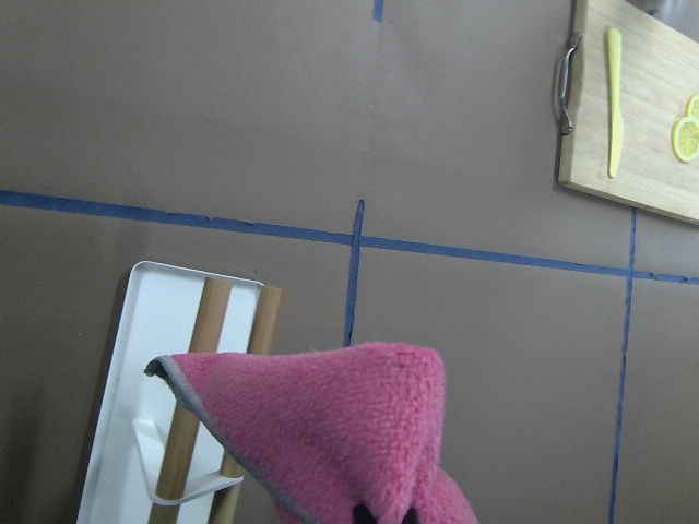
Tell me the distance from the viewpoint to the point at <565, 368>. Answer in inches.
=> Approximately 23.6 in.
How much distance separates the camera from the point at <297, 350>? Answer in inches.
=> Approximately 17.6 in.
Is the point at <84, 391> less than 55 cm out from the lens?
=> Yep.
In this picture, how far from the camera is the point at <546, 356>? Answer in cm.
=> Approximately 58.5 cm.
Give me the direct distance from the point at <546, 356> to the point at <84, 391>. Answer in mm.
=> Approximately 471 mm.
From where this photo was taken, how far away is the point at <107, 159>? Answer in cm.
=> Approximately 37.5 cm.
